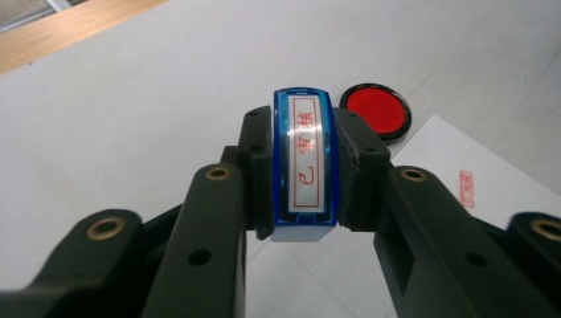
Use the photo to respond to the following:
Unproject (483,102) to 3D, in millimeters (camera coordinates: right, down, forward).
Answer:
(215, -60, 301)

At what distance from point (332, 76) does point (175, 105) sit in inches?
6.44

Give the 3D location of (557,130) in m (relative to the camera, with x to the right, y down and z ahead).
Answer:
(0.279, -0.029, 0.288)

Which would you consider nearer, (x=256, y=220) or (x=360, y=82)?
(x=256, y=220)

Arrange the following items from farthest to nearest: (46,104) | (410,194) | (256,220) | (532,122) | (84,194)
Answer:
(532,122) > (46,104) > (84,194) > (256,220) > (410,194)

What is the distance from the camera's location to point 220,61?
1.006 ft

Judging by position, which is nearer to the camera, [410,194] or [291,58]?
[410,194]

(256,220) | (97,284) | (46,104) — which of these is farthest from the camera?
(46,104)

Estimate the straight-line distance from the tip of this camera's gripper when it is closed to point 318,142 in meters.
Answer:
0.011

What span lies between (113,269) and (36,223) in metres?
0.214

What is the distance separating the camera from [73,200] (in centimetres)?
21.7

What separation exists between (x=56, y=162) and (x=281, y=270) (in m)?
0.201

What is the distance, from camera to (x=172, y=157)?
24.3 cm

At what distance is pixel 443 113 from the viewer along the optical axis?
28.9cm

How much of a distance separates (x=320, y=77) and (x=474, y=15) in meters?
0.257

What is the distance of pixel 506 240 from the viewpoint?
0.066 m

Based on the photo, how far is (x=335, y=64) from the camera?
31.6 cm

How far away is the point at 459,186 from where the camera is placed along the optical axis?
24.7 cm

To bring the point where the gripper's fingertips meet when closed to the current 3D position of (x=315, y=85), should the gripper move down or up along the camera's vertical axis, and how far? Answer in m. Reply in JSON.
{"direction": "up", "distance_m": 0.072}

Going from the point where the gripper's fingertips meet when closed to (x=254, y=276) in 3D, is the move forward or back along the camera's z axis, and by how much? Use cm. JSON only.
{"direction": "forward", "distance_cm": 9.1}

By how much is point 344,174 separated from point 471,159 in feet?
0.745

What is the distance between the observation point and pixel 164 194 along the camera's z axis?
0.740 ft

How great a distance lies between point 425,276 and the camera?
0.059m

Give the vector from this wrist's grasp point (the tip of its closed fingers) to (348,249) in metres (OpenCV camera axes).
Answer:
(0.046, 0.072, 0.105)

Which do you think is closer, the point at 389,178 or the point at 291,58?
the point at 389,178

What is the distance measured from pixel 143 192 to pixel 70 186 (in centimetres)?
5.7

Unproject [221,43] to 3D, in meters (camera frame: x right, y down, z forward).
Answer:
(-0.066, -0.130, 0.322)
